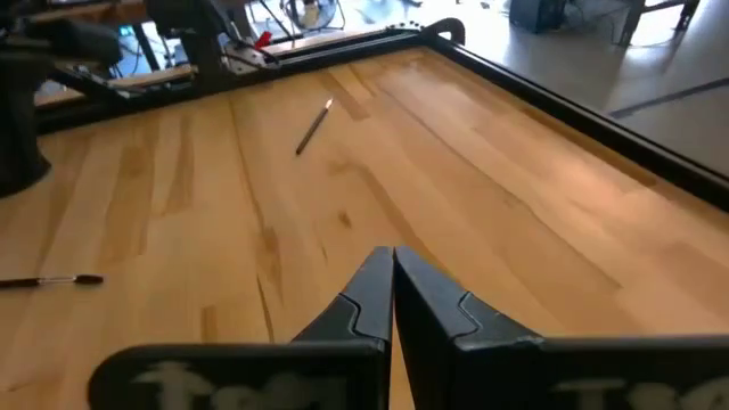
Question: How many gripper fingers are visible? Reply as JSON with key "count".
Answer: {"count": 2}

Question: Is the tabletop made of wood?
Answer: Yes, the tabletop has a visible wood grain.

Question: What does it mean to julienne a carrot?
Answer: Cut it into thin matchsticks.

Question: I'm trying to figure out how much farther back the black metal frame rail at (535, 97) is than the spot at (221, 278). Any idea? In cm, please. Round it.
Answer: about 16 centimetres

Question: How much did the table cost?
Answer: I can't tell the table's price from the photo.

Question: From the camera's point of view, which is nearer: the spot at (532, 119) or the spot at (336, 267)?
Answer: the spot at (336, 267)

